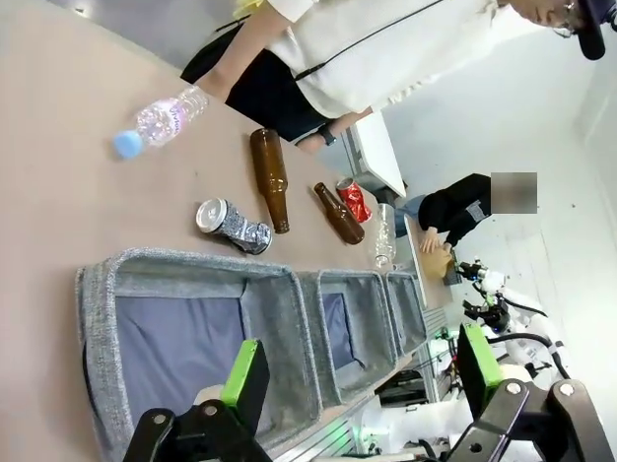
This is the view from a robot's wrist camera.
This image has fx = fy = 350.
Between point (523,165) and point (493,413), the greater distance from the camera belongs to point (523,165).
In camera coordinates, point (356,165) has a depth of 142.7 cm.
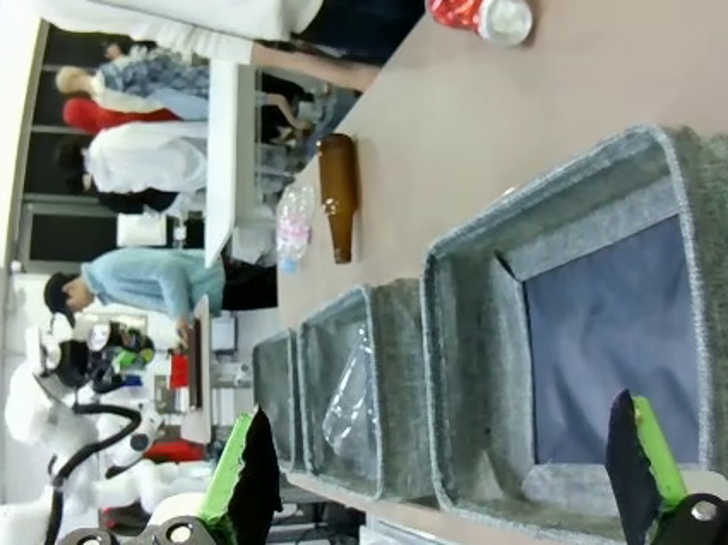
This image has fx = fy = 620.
Between point (43,110) and point (163,199), the greater distance from the camera belongs to point (43,110).
In camera coordinates, point (456,477) has a depth of 49.1 cm.
